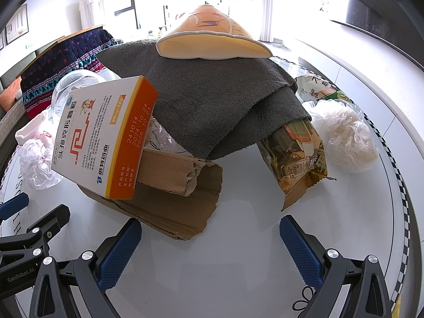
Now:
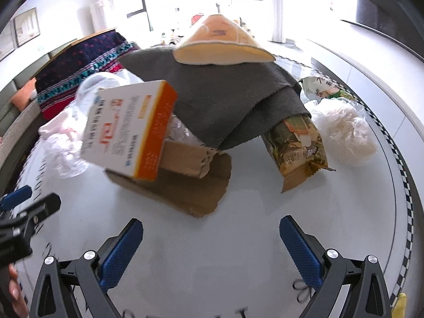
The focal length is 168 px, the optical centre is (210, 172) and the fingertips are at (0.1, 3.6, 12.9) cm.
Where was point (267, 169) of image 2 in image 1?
[263, 182]
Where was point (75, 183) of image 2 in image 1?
[53, 194]
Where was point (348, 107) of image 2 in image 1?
[347, 109]
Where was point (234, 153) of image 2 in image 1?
[225, 162]
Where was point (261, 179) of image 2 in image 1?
[257, 192]
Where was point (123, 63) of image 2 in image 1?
[101, 58]
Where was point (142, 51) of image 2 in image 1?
[122, 45]
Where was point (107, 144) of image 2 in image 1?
[77, 154]
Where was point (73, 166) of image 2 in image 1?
[49, 176]
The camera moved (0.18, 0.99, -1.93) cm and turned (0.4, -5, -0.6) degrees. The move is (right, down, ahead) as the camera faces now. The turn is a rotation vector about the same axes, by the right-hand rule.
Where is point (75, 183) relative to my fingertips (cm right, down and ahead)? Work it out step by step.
Match in image 1: (53, 194)
Lens distortion: too large to triangulate
Depth by eye: about 15.2 cm
Right of the camera: about -16.0 cm
Down from the camera: about 1.4 cm
From the fingertips = (right, down, depth) - fingertips = (-16.0, 1.4, 15.2) - (0.1, 3.6, 12.9) = (-16.1, -2.2, 2.3) cm
Between the fingers? no
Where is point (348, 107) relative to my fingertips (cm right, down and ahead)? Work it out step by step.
Match in image 1: (347, 109)
Lens distortion: noticeable, but triangulation still works here
Without the rotation = (347, 109) rotated by (-0.4, 5, 0.6) degrees = (374, 107)
Disparity in x = 374 - 348 = 26 px
Pixels from centre = 374 - 210 = 164 px
Depth = (focal length * move right - pixels from centre * move ahead) / disparity = (168 * 0.18 - 164 * (-1.93)) / 26 = (30.24 - (-316.52)) / 26 = 346.76 / 26 = 13.3 cm
Right of the camera: about 15.8 cm
Down from the camera: about -7.5 cm
From the fingertips = (right, down, depth) - fingertips = (15.8, -7.5, 13.3) - (0.1, 3.6, 12.9) = (15.7, -11.1, 0.4) cm
Between the fingers? no
